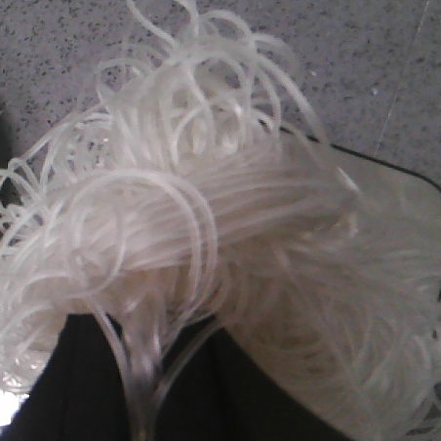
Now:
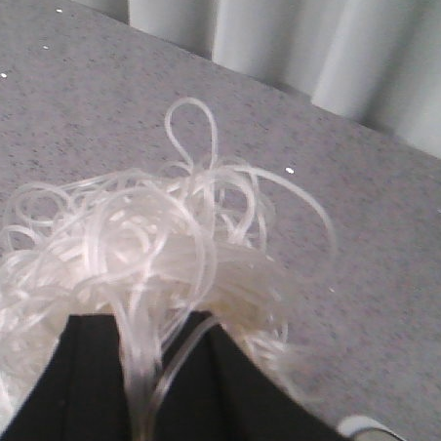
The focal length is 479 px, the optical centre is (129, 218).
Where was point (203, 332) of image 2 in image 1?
on the gripper
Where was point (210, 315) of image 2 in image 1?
on the gripper
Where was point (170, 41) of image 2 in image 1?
out of view
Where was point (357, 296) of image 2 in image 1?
out of view
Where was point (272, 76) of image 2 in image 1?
out of view
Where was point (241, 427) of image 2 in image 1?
on the gripper
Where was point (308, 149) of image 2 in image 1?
out of view
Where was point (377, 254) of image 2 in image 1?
out of view
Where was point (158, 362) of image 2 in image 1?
moved
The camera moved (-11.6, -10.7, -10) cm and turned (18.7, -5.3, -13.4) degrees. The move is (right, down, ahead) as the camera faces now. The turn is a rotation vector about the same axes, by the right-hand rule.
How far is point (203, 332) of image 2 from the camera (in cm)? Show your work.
Same point in image 1: it moves with the camera, so can't triangulate
Depth ≈ 10.2 cm
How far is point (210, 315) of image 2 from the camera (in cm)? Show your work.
Same point in image 1: it moves with the camera, so can't triangulate
Depth ≈ 10.8 cm
